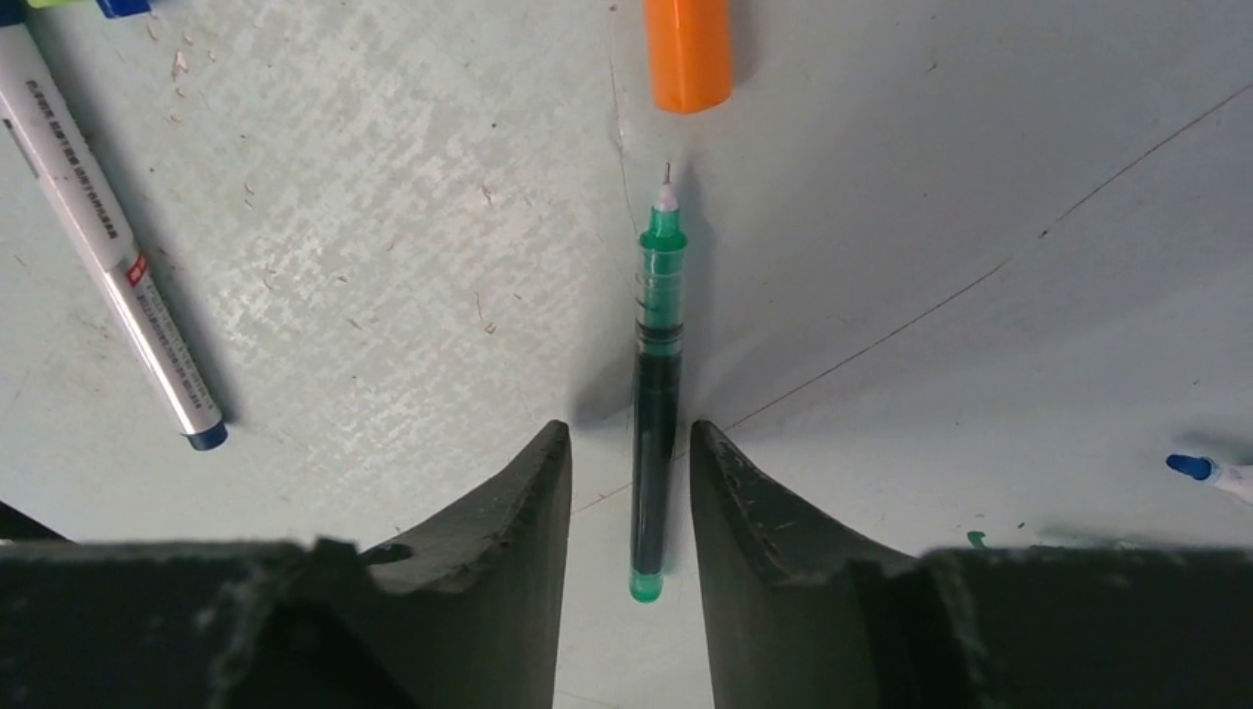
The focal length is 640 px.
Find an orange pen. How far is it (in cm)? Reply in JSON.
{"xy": [684, 70], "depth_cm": 9.6}
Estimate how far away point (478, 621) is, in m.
0.068
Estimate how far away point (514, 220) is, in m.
0.125
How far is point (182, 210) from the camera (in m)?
0.133
